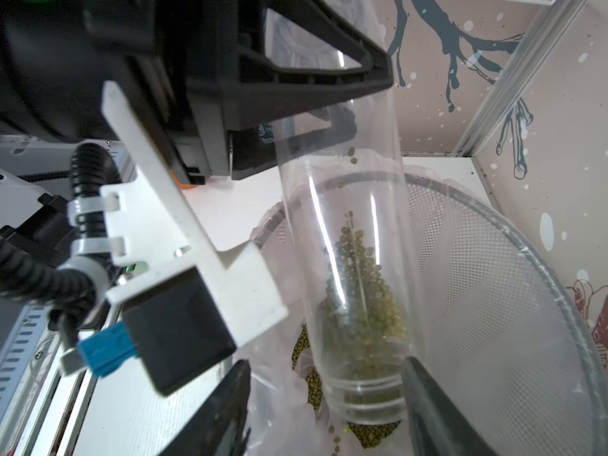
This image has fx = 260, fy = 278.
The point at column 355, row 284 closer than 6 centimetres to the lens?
No.
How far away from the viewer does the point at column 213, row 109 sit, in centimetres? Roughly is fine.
Around 9 centimetres.
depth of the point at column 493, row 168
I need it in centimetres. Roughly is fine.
The depth is 58 centimetres.
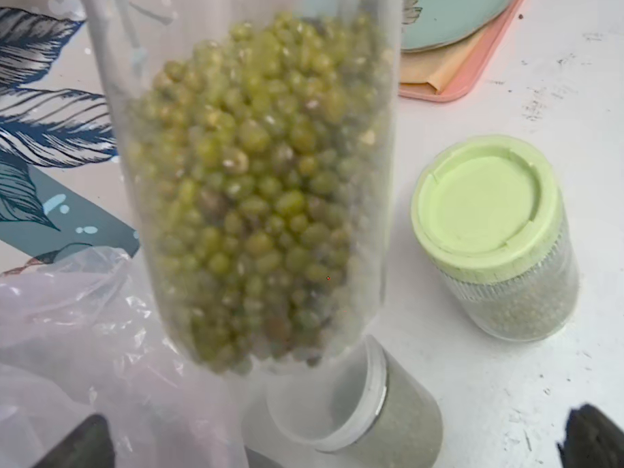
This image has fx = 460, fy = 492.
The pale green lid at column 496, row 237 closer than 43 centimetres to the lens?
Yes.
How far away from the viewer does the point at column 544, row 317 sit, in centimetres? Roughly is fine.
Around 28 centimetres.
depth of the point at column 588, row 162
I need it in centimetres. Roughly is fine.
The depth is 36 centimetres.
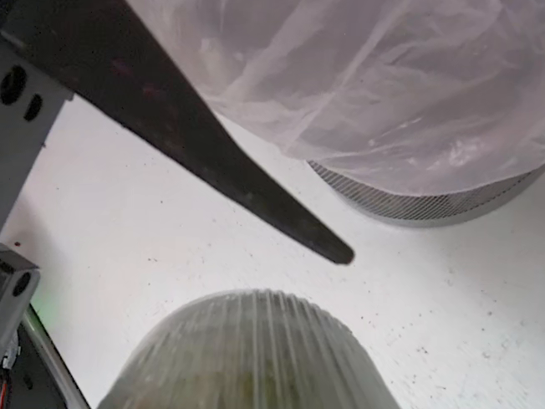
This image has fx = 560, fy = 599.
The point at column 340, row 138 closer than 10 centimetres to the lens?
No.
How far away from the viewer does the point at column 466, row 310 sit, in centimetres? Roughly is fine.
Around 37 centimetres.
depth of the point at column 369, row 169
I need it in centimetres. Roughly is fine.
The depth is 26 centimetres.
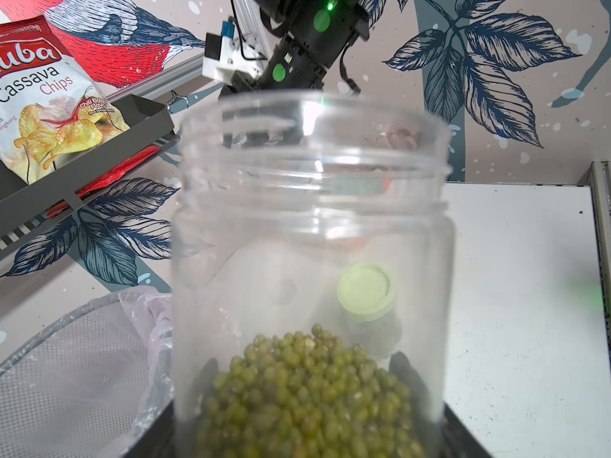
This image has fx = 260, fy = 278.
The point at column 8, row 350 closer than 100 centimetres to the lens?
Yes.
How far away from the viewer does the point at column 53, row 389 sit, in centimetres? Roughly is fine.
Around 26 centimetres.
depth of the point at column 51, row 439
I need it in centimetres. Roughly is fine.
The depth is 26 centimetres.
